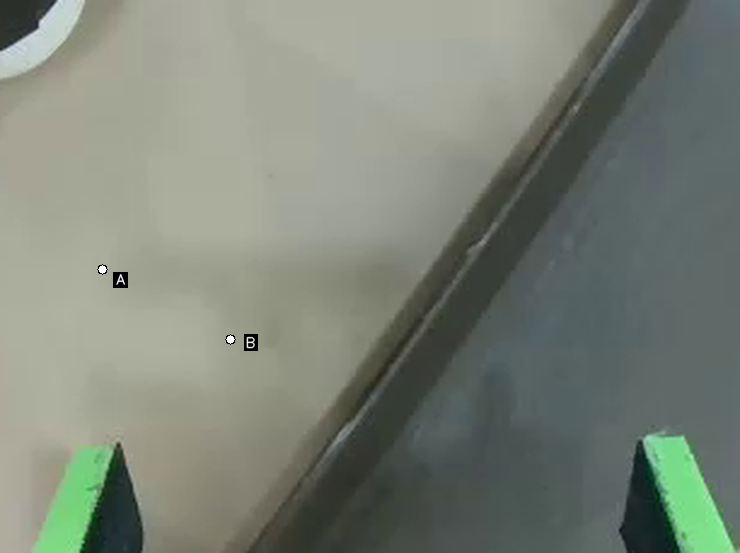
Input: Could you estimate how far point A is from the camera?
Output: 241 mm
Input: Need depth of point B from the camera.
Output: 245 mm
